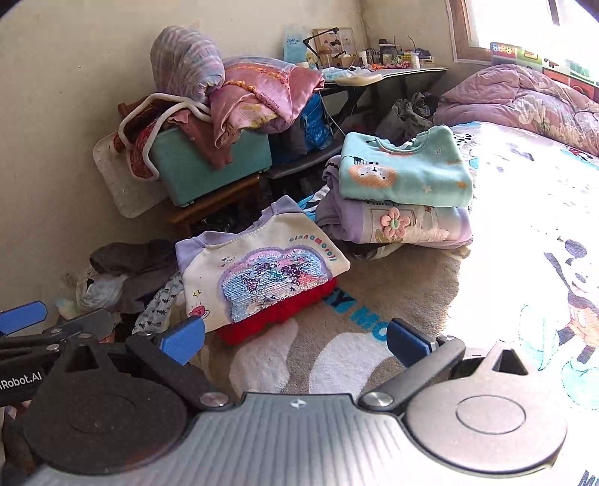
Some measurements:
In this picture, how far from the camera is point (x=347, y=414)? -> about 2.1 inches
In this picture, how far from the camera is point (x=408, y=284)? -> about 15.8 inches
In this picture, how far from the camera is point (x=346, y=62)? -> about 54.1 inches
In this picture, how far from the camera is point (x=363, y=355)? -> about 12.9 inches
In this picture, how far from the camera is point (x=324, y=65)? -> about 51.9 inches
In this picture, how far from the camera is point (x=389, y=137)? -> about 65.0 inches
